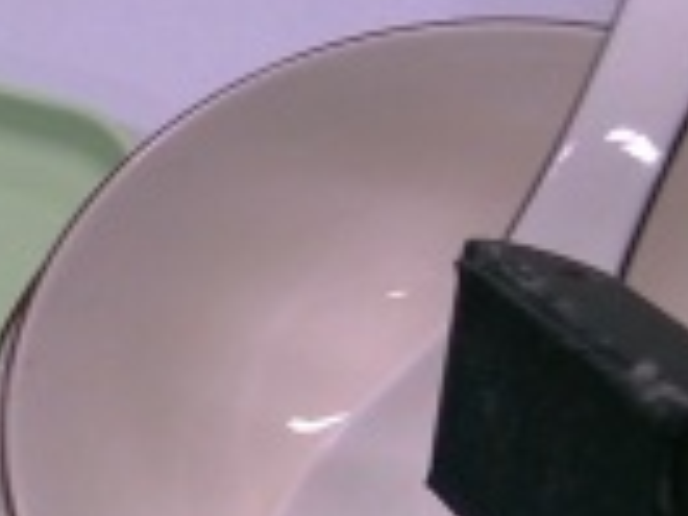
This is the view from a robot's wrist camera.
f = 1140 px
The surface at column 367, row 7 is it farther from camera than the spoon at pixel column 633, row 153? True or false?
True
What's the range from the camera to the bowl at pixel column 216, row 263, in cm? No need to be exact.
18
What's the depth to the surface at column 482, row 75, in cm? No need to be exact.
18
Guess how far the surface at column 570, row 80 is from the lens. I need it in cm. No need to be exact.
18
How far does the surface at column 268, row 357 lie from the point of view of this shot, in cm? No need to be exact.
19
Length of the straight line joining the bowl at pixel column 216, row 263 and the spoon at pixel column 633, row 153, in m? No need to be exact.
0.06
